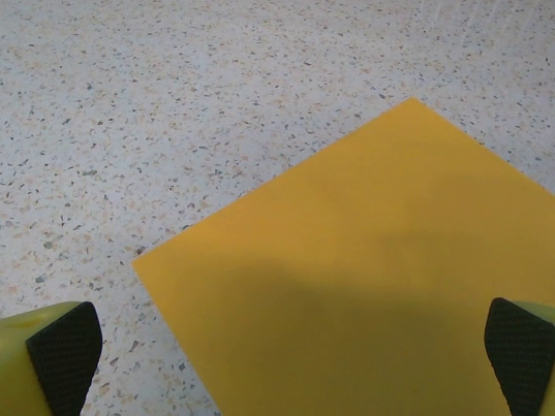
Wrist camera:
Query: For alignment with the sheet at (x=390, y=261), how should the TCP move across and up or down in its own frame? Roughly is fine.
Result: Right: 5 centimeters, then down: 5 centimeters
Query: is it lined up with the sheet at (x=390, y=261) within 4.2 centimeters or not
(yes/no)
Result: No
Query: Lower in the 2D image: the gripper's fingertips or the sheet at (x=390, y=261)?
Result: The gripper's fingertips
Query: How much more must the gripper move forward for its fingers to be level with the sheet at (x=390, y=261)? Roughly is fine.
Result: 8 centimeters
